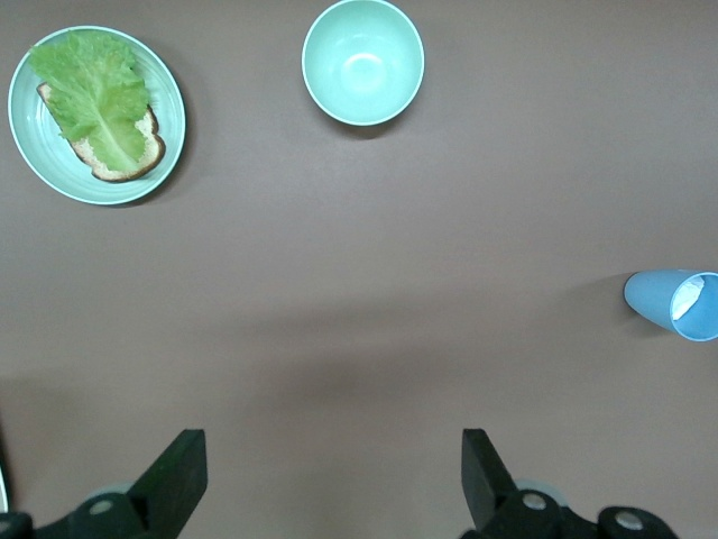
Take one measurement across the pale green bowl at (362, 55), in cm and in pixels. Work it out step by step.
True size ≈ 13.5 cm
Edges: (302, 62), (423, 62)
Size in the image = 423 - 302 = 121 px
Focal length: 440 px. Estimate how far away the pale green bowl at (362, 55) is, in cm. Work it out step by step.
Depth = focal length * true size / size in the image = 440 * 13.5 / 121 = 49.1 cm
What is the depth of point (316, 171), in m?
0.545
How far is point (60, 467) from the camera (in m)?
0.593
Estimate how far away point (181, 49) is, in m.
0.519
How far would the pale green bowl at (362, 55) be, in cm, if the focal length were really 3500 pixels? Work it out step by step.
Depth = focal length * true size / size in the image = 3500 * 13.5 / 121 = 390.5 cm
